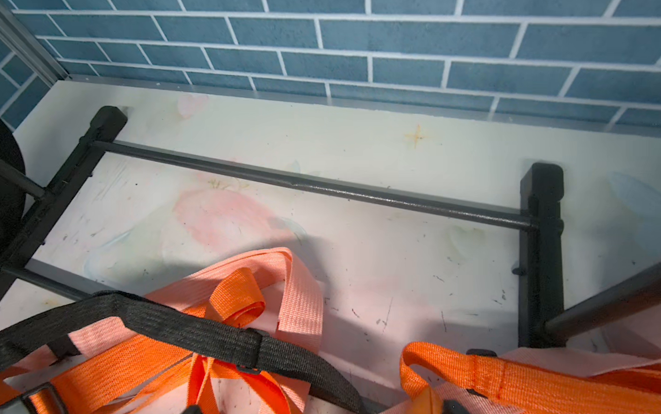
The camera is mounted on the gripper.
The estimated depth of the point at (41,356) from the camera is 28.3 cm.
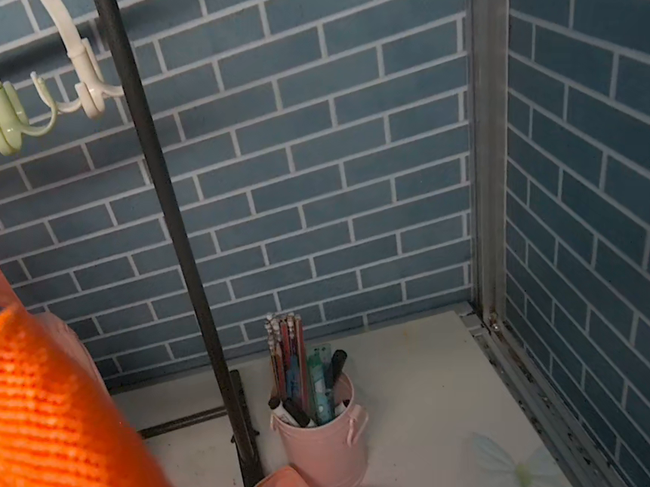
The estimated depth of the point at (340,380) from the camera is 59.0 cm.
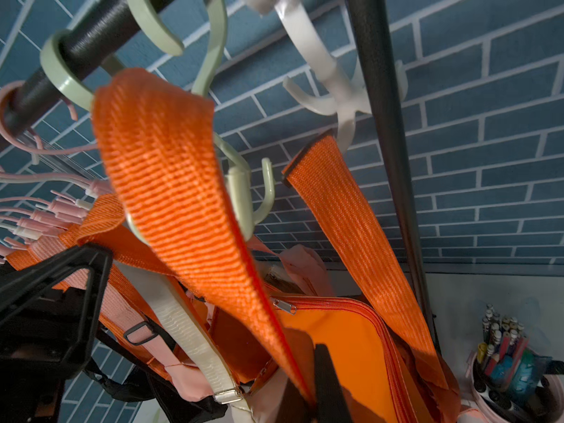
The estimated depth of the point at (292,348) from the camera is 7.5 cm.
